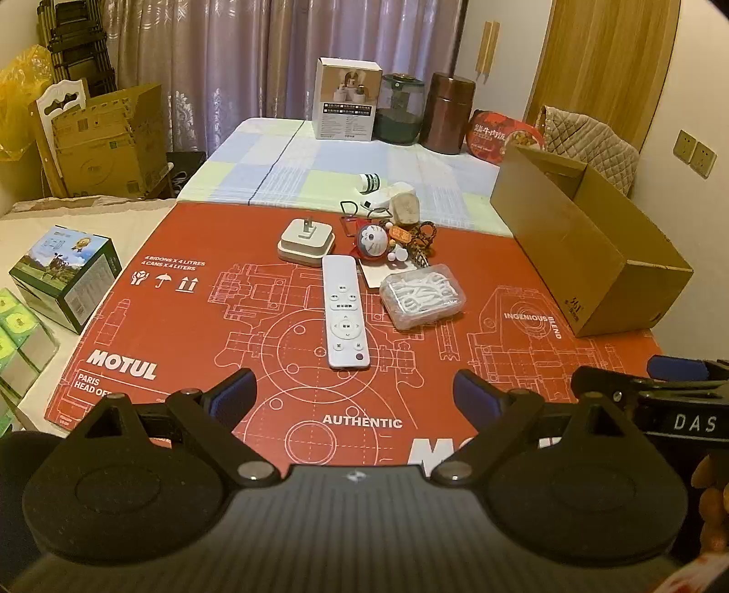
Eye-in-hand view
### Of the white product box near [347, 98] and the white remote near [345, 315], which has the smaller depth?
the white remote

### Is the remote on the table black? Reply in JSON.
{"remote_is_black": false, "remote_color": "white"}

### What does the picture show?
A black gripper faces a table covered with a red-orange Motul sheet, holding a remote, a plug adapter, a container of white cable, trinkets and boxes, with curtains behind.

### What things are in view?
Table, printed sheet, remote, charger, cables, keychains, boxes, jars, chair, curtains, gripper

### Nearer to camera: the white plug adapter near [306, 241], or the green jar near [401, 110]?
the white plug adapter

